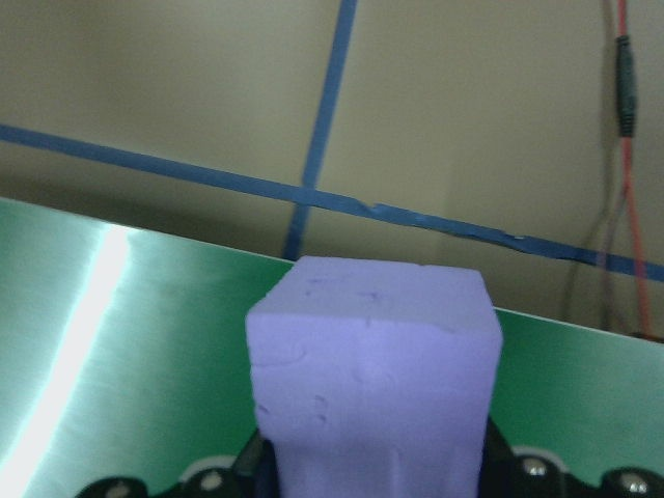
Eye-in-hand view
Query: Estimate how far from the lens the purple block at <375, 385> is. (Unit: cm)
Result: ~11.3 cm
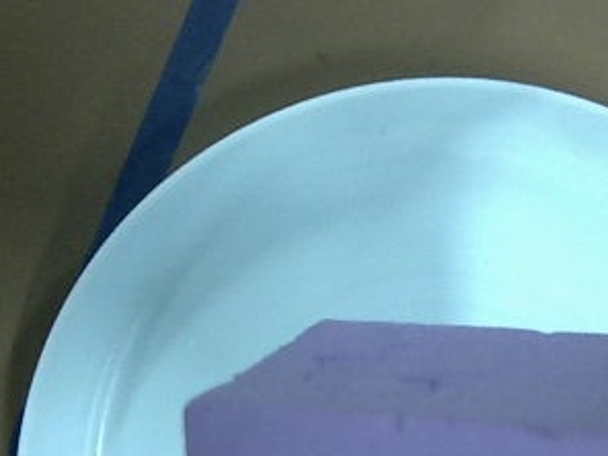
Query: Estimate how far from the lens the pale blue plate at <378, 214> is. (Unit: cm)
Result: ~22.2 cm
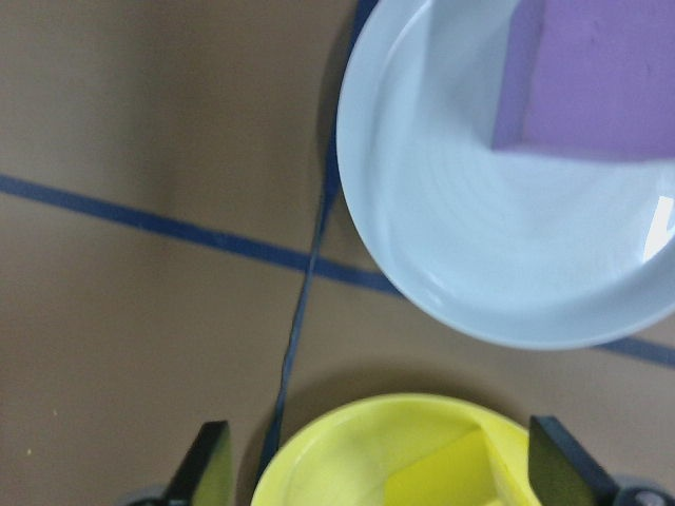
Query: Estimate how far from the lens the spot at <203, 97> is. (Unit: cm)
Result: ~25.7 cm
